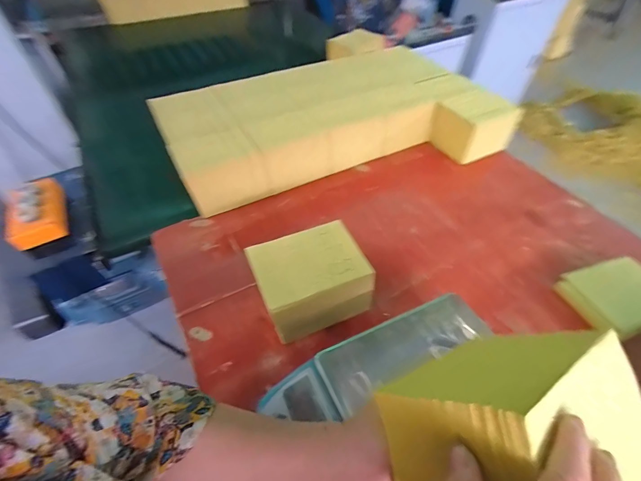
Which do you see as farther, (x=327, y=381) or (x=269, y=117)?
(x=269, y=117)

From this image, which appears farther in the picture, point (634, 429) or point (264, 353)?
point (264, 353)

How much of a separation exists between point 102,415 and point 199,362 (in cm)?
24.7

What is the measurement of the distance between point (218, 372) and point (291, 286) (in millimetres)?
178

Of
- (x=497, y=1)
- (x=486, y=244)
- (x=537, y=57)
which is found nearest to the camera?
(x=486, y=244)

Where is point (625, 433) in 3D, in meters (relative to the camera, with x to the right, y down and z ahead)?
(0.232, 0.146, 0.247)

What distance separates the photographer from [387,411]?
0.262 meters

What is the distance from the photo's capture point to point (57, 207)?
0.599m

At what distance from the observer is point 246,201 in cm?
73.7

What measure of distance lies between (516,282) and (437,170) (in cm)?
33.5

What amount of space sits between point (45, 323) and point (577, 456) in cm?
147.5

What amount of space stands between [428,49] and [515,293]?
1834 mm

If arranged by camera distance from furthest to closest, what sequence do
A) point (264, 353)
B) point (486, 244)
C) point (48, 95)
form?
point (48, 95) > point (486, 244) > point (264, 353)

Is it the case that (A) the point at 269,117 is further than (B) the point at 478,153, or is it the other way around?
(B) the point at 478,153

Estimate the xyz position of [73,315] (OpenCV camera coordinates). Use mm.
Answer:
(-850, 258, 1121)

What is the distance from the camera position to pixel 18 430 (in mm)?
185

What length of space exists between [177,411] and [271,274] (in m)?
0.211

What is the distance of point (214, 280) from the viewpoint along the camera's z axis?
1.952 ft

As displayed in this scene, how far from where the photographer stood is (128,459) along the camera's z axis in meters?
0.279

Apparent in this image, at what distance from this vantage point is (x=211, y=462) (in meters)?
0.284

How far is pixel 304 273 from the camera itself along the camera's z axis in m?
0.475

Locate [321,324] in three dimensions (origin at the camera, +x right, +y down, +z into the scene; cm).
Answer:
(0.1, 13.8, 53.3)

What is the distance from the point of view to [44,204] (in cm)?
58.6
